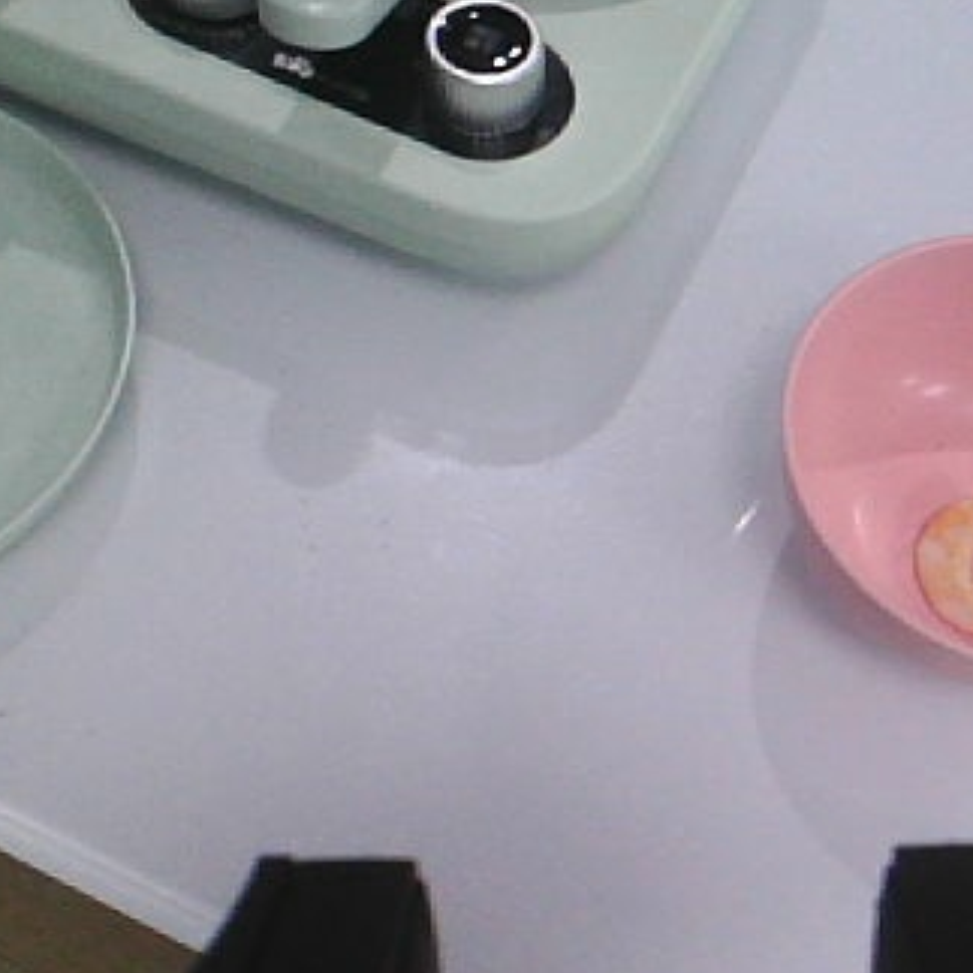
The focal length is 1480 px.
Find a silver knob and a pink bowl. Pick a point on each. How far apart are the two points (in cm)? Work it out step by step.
Silver knob: pixel (486, 46), depth ≈ 40.2 cm
Pink bowl: pixel (968, 347), depth ≈ 43.3 cm
Difference across the image ≈ 15.8 cm
Depth difference = 43.3 − 40.2 = 3.1 cm
Distance = √(difference across the image² + depth difference²) = √(15.8² + 3.1²) = 16.1 cm
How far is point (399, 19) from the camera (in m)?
0.423
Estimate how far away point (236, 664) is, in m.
0.401
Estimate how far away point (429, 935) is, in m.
0.115
